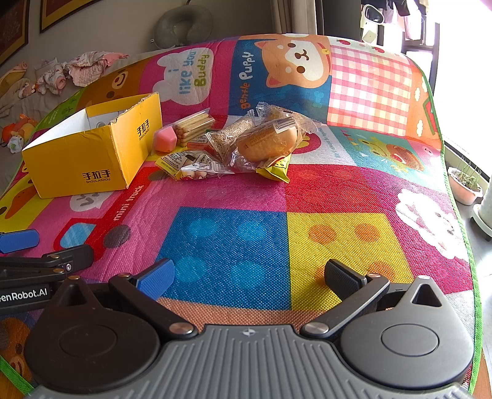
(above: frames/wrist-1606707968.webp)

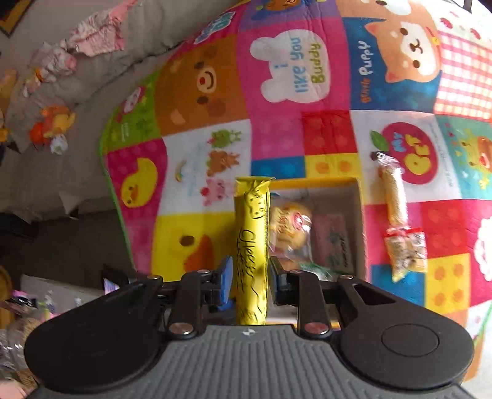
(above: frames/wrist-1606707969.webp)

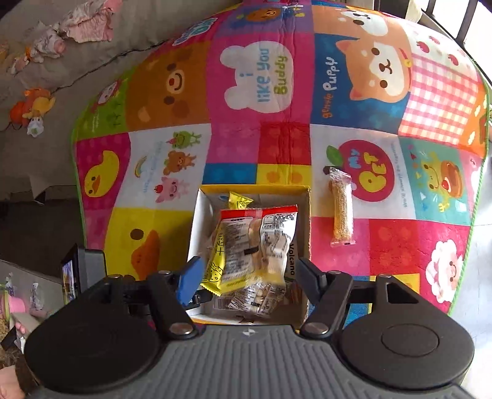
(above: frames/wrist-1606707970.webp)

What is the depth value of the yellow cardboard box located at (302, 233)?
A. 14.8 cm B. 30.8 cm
B.

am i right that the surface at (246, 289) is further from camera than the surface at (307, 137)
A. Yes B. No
B.

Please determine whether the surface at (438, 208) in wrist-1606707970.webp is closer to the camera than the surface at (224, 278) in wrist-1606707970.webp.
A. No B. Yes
A.

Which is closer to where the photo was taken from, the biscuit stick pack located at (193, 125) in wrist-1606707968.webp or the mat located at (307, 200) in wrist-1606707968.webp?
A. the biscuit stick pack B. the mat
B.

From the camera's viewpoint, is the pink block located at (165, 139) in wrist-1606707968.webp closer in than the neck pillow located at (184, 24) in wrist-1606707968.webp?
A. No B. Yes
B.

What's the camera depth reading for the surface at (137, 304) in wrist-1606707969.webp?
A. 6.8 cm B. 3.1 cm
A.

